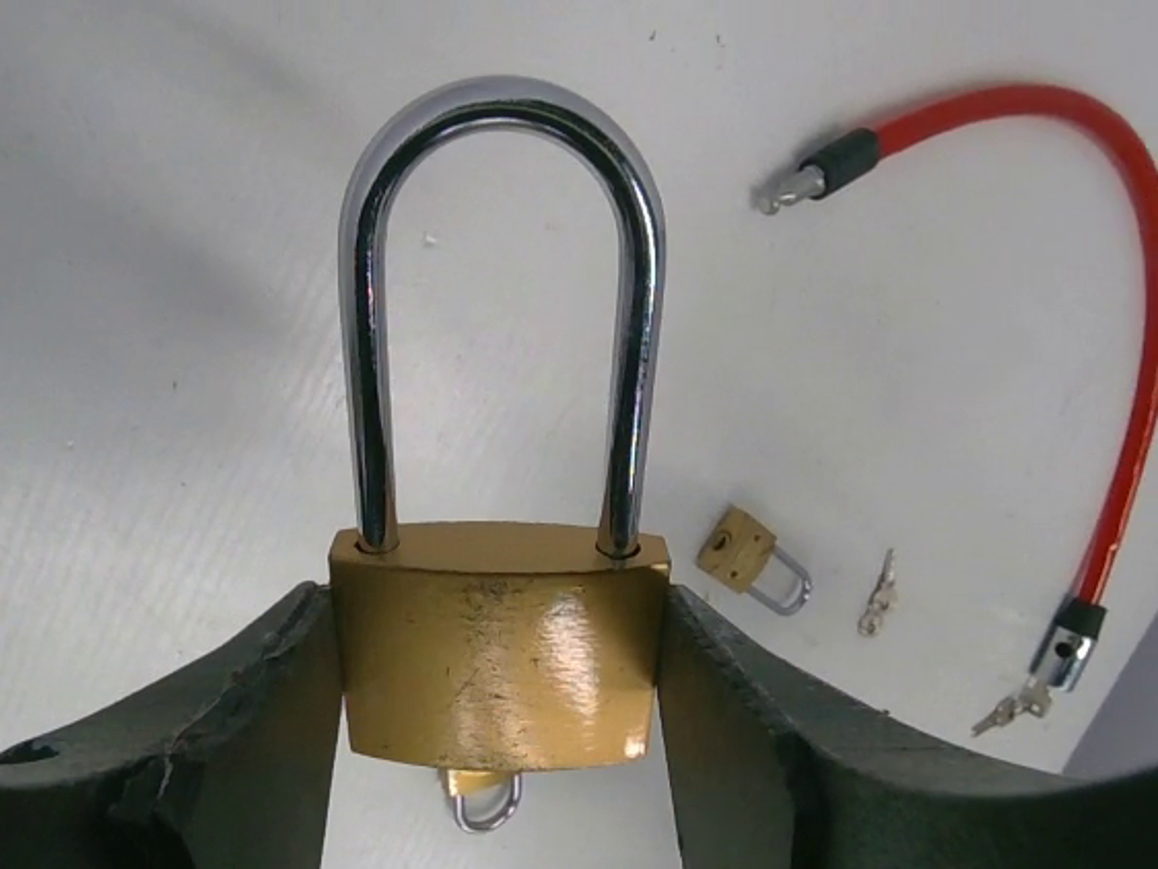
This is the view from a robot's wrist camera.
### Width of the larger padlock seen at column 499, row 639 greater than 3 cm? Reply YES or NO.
YES.

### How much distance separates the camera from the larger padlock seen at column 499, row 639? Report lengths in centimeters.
13.6

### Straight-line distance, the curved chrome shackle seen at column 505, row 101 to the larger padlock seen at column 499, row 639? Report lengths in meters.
0.081

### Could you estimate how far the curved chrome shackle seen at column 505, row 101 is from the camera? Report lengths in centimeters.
10.1

